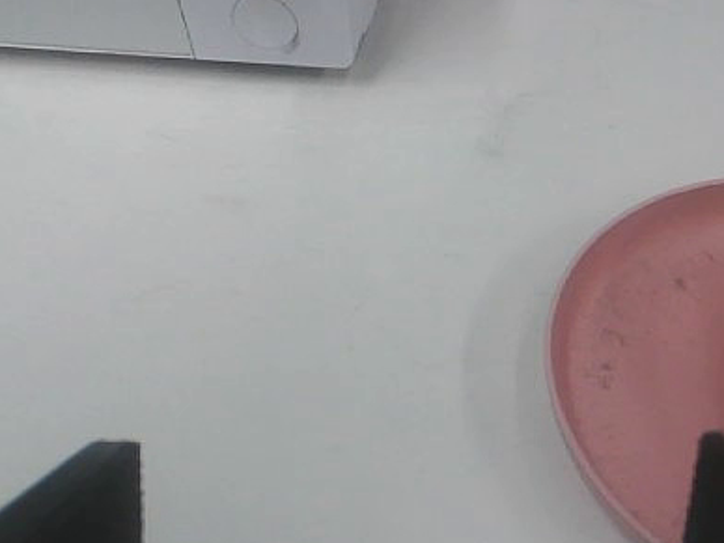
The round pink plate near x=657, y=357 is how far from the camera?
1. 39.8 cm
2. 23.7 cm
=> 1
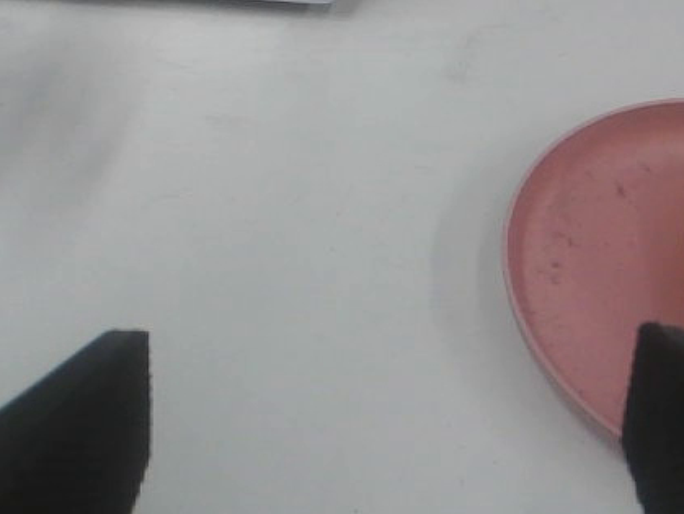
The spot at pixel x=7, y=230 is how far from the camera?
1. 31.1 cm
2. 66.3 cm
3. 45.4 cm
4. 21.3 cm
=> 3
